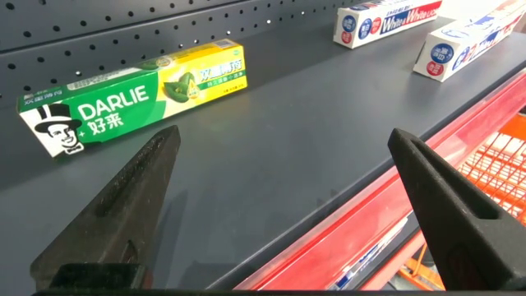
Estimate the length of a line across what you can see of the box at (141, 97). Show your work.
True span ≈ 18.0 cm
Edge pixels: (31, 130), (245, 68)
Span in the image = √((245 - 31)² + (130 - 68)²) = 223 px
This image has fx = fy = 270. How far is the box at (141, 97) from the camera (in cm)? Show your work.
Depth = focal length × true span / span in the image = 270 × 18.0 / 223 = 21.8 cm
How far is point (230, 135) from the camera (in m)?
0.229
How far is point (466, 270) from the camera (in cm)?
7.6
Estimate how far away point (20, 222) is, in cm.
16.5
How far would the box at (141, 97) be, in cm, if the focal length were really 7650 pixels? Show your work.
Depth = focal length × true span / span in the image = 7650 × 18.0 / 223 = 617.5 cm
